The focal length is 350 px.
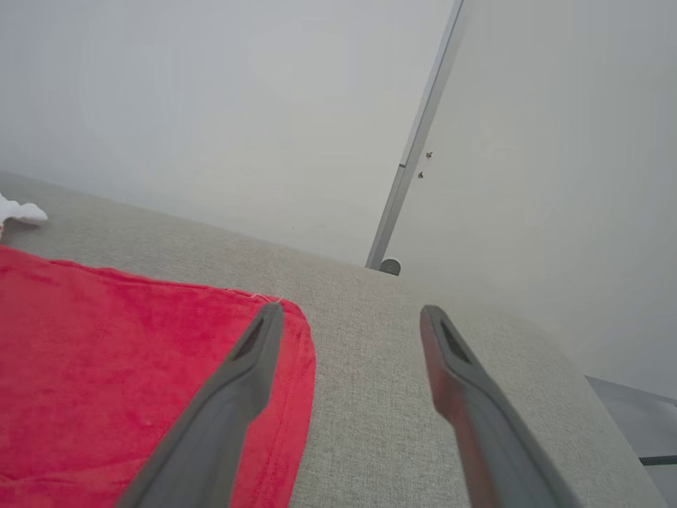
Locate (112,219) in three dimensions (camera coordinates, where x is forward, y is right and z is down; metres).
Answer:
(0.376, -0.243, -0.037)

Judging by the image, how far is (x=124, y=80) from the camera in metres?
0.442

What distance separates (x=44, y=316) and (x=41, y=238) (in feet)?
0.384

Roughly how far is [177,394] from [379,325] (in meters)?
0.180

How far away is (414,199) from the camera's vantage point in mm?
579

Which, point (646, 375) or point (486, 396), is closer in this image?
point (486, 396)

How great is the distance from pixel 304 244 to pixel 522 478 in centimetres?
50.3

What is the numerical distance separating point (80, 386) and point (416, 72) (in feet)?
1.521

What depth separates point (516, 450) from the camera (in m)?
0.062

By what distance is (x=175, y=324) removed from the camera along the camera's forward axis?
0.250 meters

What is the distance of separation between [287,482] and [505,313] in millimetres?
350

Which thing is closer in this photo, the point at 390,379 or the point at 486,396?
the point at 486,396

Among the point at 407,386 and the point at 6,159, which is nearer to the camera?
the point at 407,386

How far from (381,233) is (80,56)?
1.547 ft

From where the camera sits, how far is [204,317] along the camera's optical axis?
0.847 feet

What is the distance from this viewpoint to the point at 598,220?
0.591m

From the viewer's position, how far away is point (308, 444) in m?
0.209

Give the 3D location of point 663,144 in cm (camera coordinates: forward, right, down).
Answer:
(52.5, 52.2, -17.7)

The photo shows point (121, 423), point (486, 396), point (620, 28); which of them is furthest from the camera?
point (620, 28)

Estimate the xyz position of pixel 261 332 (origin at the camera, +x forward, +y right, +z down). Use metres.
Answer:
(0.092, -0.020, 0.021)

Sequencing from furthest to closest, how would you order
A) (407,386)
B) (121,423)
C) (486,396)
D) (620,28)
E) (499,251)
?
(499,251)
(620,28)
(407,386)
(121,423)
(486,396)

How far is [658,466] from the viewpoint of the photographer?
68.1 cm

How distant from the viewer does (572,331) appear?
71.2 centimetres
